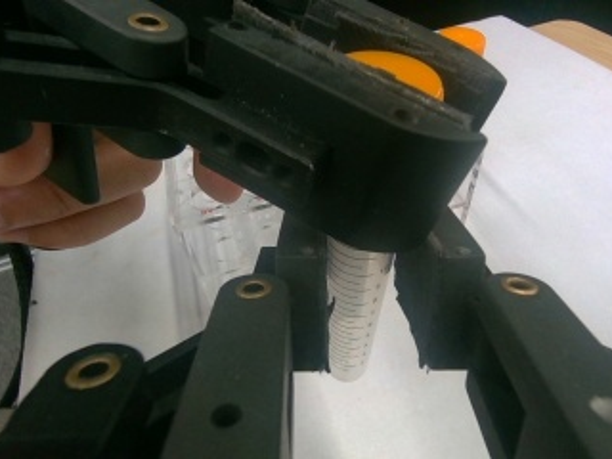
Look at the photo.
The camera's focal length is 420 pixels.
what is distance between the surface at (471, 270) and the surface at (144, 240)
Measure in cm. The distance is about 24.0 centimeters.
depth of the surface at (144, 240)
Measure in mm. Around 278 millimeters.
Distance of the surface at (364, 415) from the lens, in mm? That's 186 millimeters.
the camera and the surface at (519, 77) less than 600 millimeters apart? yes
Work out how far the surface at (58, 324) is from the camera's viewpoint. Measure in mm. I'd estimate 239 millimeters.
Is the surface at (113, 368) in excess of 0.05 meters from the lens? yes
